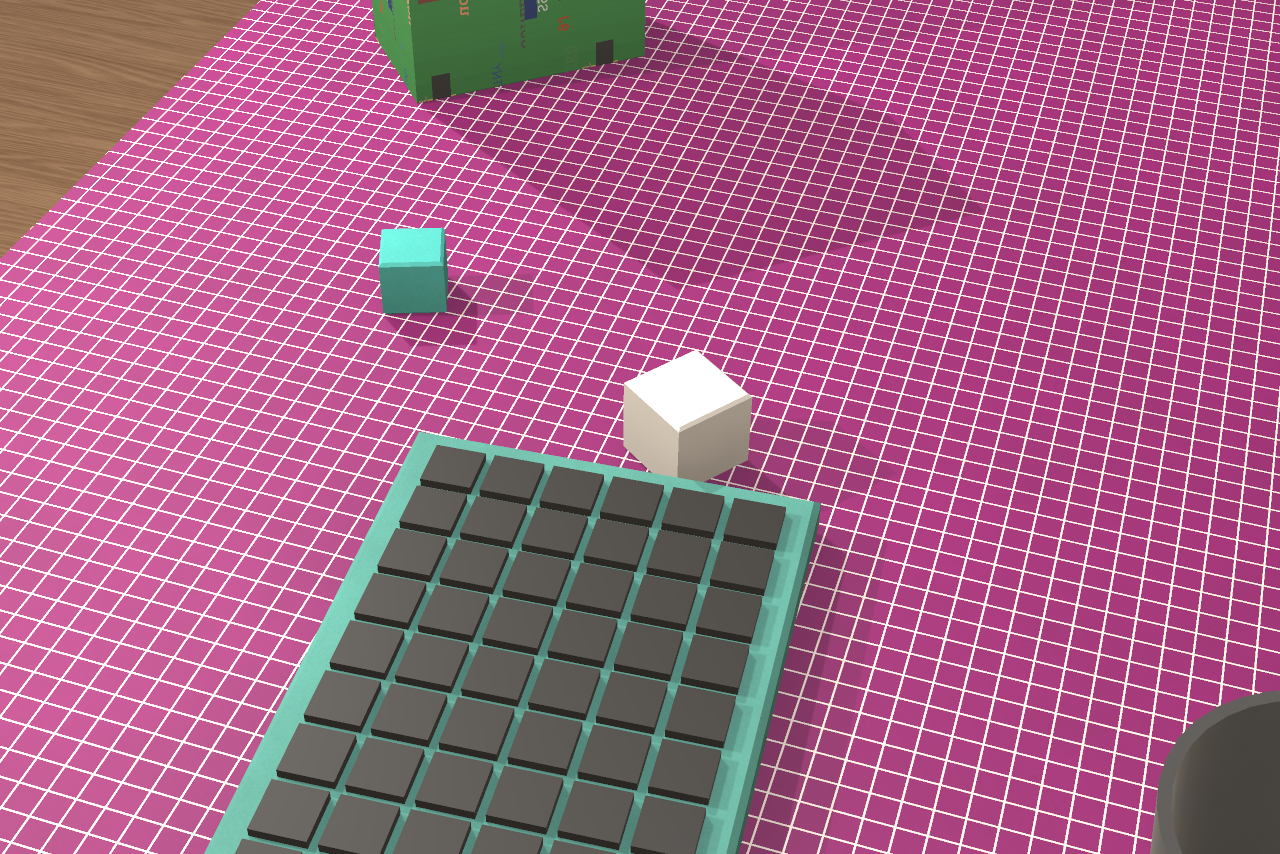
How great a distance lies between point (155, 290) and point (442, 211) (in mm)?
112

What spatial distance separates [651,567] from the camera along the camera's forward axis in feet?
1.709

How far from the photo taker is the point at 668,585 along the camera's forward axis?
516mm

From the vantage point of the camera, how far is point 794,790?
0.483 meters

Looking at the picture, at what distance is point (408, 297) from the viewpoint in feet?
2.068

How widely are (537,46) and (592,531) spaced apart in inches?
11.36

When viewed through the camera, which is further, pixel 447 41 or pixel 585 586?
pixel 447 41

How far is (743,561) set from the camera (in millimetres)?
523

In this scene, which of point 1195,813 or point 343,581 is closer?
point 1195,813

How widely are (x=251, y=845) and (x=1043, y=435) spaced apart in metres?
0.291

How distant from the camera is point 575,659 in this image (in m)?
0.496

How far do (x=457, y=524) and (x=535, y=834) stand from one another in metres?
0.115

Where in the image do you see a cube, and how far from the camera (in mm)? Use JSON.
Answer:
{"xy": [687, 419], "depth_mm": 552}

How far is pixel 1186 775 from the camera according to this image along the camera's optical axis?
0.386m

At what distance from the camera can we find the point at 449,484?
1.793ft

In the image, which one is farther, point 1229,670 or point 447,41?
point 447,41

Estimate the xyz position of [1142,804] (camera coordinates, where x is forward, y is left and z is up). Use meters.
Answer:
(0.481, -0.135, -0.102)

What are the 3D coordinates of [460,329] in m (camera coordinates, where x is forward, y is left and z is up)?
(0.630, 0.063, 0.034)
